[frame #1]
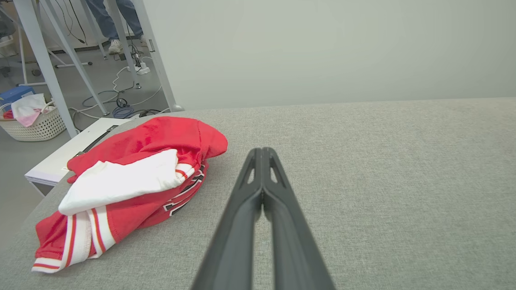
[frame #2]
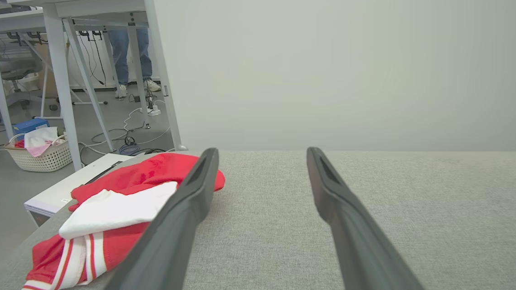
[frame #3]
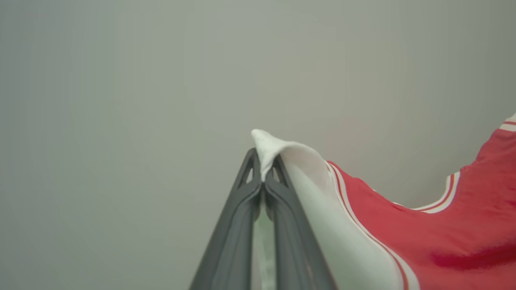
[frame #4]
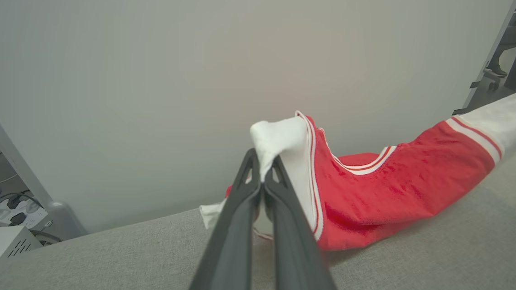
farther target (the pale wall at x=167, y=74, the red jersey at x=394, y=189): the pale wall
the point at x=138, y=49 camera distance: 358 mm
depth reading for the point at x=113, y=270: 233 mm
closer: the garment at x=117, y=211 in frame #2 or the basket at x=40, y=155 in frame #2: the garment
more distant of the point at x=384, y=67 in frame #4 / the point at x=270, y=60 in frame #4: the point at x=384, y=67 in frame #4
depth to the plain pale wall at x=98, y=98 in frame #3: 327 mm
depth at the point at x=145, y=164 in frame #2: 330 mm
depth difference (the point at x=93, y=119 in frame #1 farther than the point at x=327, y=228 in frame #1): 991 mm
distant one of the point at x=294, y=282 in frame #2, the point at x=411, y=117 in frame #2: the point at x=411, y=117 in frame #2
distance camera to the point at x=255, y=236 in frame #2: 275 mm
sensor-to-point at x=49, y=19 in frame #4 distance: 300 mm
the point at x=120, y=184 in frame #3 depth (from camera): 356 mm
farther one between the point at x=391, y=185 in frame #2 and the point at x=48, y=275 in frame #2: the point at x=391, y=185 in frame #2
